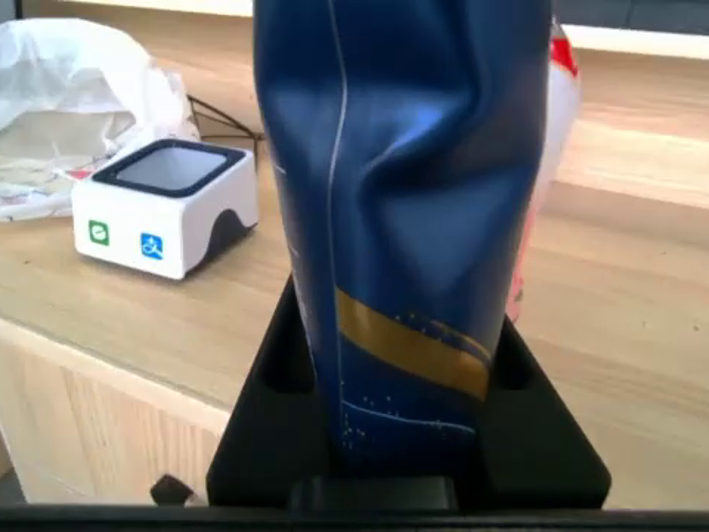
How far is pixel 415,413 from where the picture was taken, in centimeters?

6.6 cm

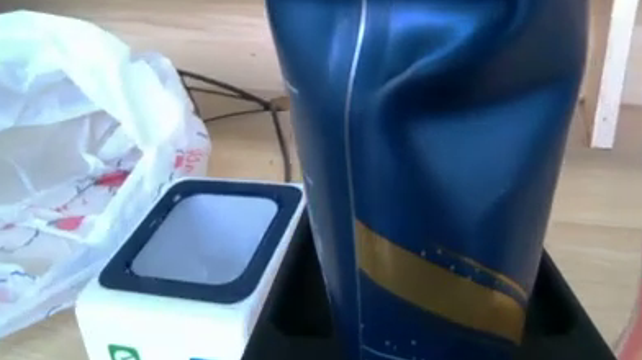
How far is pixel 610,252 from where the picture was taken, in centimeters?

32.3 cm

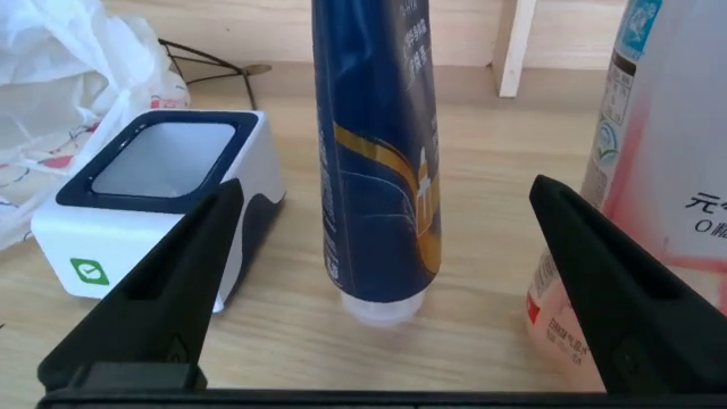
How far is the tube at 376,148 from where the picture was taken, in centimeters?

11.4 cm

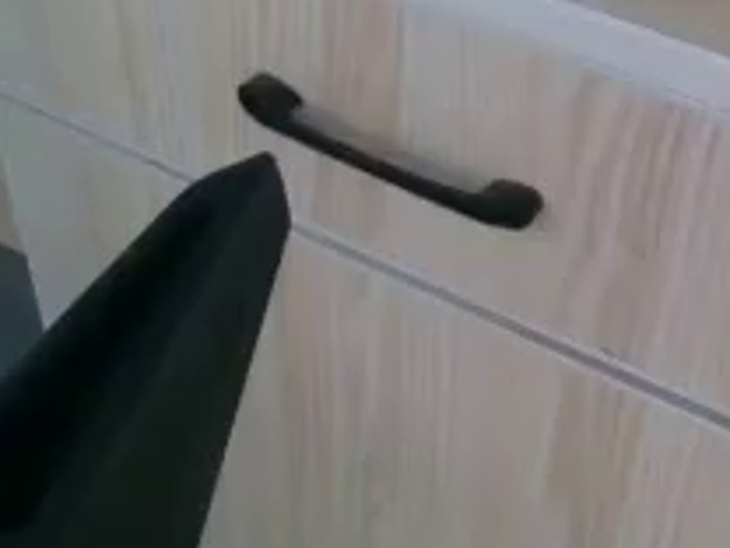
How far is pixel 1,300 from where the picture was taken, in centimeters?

161.8 cm

